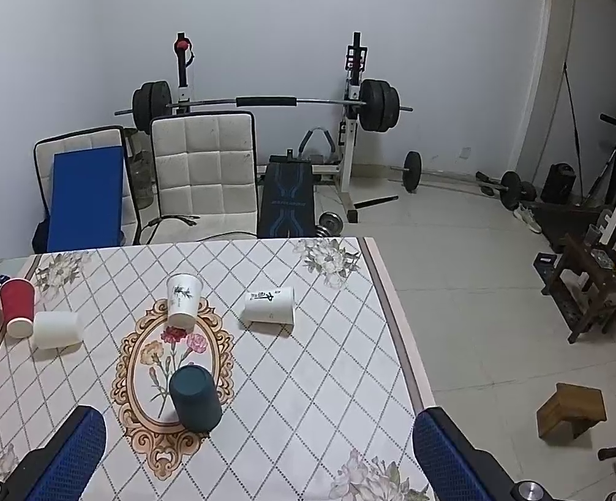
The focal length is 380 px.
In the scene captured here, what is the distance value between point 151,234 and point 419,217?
172.7 centimetres

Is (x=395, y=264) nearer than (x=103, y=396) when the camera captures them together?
No

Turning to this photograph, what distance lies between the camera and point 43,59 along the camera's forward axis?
3.835 ft

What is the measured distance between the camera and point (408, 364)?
655 mm

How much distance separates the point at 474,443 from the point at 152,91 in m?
2.291

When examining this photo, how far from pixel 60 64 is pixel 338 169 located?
1812mm

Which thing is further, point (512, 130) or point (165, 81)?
point (512, 130)

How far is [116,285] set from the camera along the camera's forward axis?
2.462 feet

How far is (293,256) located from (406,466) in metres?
0.515

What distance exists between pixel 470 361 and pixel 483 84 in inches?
78.86

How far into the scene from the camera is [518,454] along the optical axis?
119.2cm

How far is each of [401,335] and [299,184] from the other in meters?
1.608

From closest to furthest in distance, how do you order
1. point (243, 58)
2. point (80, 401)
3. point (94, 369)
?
point (80, 401) → point (94, 369) → point (243, 58)

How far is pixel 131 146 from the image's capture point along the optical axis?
2133 mm

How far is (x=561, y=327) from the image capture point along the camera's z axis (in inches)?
69.70

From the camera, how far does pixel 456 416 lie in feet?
4.365

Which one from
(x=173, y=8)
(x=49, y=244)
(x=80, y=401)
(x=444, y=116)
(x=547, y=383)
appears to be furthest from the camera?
(x=444, y=116)

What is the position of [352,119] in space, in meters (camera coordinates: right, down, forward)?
(0.286, -0.807, 2.220)

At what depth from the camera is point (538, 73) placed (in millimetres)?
2287

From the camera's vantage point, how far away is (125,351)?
0.617 metres

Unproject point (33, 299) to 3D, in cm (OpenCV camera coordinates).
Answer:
(-58.9, 8.9, 65.8)

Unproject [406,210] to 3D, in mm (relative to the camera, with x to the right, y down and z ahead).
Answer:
(667, -280, 2502)

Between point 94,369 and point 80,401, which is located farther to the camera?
point 94,369
